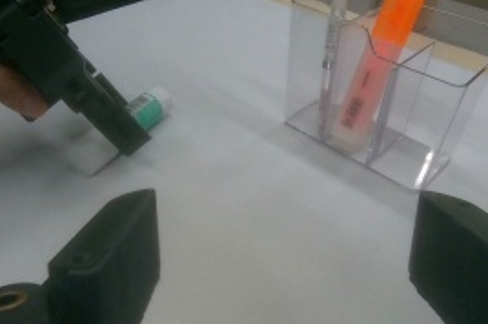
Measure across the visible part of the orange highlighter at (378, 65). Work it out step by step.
Physical size ≈ 2.1 cm
Endpoints: (360, 58), (390, 70)
Size in the image = √((390 - 360)² + (70 - 58)²) = 32 px
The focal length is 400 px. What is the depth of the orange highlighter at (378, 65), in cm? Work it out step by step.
Distance = focal length · physical size / size in the image = 400 · 2.1 / 32 = 26.2 cm
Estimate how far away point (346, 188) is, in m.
0.286
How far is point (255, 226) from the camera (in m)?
0.259
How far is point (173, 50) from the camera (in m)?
0.438
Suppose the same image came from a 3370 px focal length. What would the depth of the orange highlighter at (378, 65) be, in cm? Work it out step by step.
Distance = focal length · physical size / size in the image = 3370 · 2.1 / 32 = 221.2 cm
